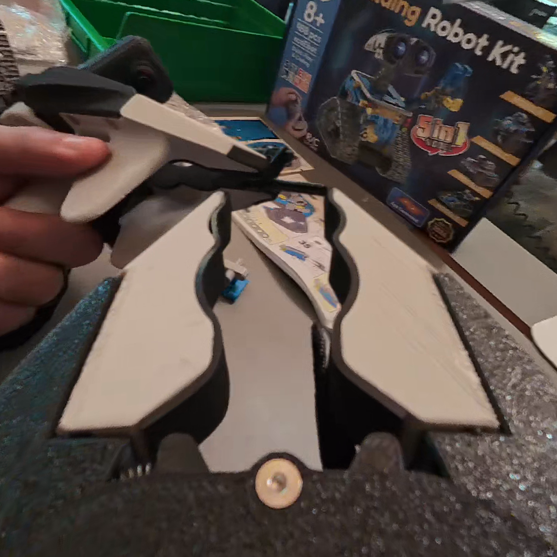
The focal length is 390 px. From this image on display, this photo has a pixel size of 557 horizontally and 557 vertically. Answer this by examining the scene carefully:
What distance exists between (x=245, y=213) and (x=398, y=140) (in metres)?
0.20

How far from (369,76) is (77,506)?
0.47 metres

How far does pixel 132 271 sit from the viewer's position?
95mm

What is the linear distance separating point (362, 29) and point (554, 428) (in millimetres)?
451

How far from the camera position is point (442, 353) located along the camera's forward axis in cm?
7.6

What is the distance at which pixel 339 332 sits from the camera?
0.262ft

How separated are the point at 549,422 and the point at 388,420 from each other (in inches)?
0.99

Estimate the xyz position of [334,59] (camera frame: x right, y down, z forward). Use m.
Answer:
(0.067, -0.262, 0.437)

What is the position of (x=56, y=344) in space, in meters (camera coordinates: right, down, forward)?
(-0.043, 0.012, 0.078)

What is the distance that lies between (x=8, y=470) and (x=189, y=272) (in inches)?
1.89

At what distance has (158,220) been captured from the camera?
6.95 inches

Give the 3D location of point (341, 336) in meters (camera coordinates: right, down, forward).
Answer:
(0.013, 0.011, 0.079)

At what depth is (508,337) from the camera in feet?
0.26

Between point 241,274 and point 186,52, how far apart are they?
0.32m

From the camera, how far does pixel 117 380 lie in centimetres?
7.2

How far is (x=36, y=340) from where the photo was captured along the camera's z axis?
0.24 m

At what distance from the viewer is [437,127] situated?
395 millimetres

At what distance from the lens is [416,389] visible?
70 millimetres
